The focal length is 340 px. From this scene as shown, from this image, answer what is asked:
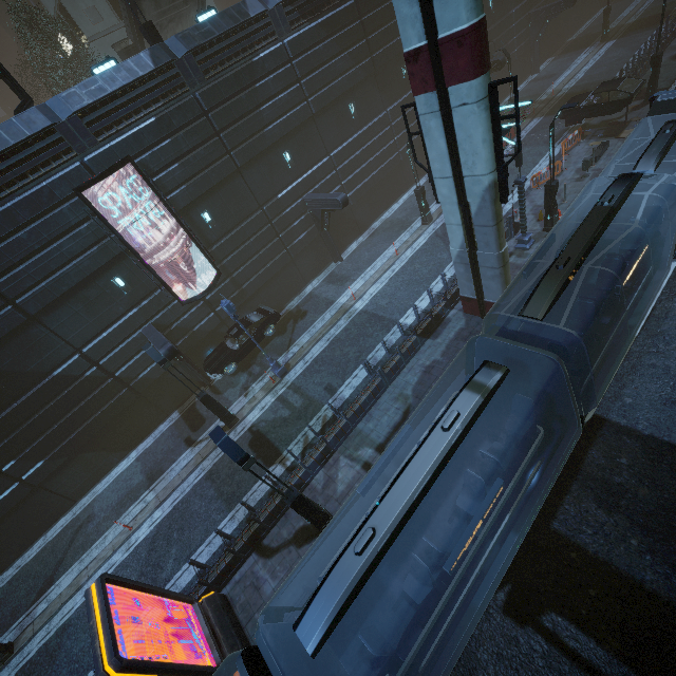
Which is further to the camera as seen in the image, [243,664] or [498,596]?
[498,596]

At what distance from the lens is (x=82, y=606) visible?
13.5m

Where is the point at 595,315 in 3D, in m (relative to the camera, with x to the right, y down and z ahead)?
(6.79, -0.60, 8.92)

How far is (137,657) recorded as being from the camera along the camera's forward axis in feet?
35.9

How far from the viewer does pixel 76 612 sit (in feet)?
44.2

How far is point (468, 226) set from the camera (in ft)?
40.0

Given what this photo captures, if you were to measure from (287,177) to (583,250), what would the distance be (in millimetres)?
16838

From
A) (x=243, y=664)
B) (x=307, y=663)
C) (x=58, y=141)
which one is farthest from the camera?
(x=58, y=141)

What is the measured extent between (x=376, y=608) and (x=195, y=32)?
2335 cm

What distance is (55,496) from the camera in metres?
17.2

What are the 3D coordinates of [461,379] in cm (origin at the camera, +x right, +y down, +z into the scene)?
(492, 167, 1351)

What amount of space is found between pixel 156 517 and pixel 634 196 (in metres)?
23.4

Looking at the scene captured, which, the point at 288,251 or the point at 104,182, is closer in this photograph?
the point at 104,182

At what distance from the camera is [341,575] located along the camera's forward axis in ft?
18.9

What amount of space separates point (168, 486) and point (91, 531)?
4.32m

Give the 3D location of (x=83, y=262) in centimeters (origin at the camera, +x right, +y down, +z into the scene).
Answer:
(-1137, -338, 1512)

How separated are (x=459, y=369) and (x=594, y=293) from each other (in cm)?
535

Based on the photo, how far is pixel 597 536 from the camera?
9555 mm

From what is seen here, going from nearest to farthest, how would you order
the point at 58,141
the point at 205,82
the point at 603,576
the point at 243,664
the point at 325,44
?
the point at 243,664 → the point at 603,576 → the point at 58,141 → the point at 205,82 → the point at 325,44

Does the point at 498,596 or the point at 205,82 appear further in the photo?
the point at 205,82

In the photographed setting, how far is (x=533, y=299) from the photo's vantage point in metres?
8.18

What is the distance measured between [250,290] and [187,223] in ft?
16.6

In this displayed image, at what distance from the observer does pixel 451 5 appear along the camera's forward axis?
26.0 feet
